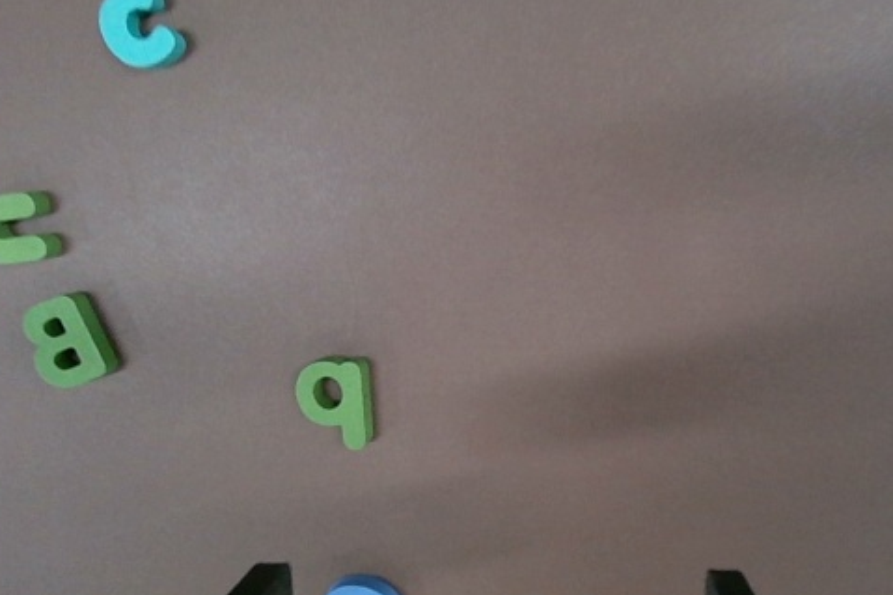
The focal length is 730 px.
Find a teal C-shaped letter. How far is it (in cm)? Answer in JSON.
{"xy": [131, 2], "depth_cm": 22.8}
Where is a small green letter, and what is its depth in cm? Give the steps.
Pixel: (77, 353)
Opposite edges: (51, 298), (85, 383)
Apparent span = √((85 − 51)² + (383 − 298)²) = 92 px
Physical span ≈ 3.2 cm
Distance = focal length × physical span ÷ apparent span = 730 × 3.2 ÷ 92 = 25.4 cm
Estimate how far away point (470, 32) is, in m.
0.23
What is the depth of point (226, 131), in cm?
24.3
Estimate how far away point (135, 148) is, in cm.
24.5
